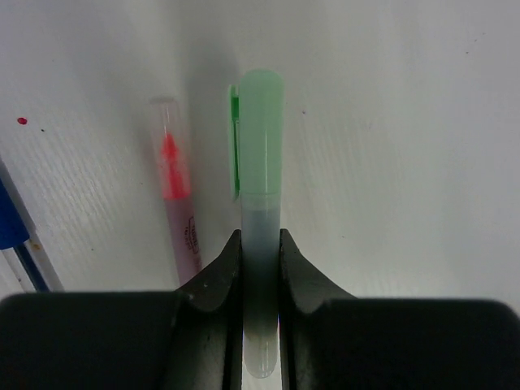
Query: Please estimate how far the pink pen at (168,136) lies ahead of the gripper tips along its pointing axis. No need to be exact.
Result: 2 centimetres
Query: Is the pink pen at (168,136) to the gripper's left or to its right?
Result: Left
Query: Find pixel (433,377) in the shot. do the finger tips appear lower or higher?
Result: Higher
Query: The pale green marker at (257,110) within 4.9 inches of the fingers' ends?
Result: Yes
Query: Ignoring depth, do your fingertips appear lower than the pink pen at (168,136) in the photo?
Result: Yes
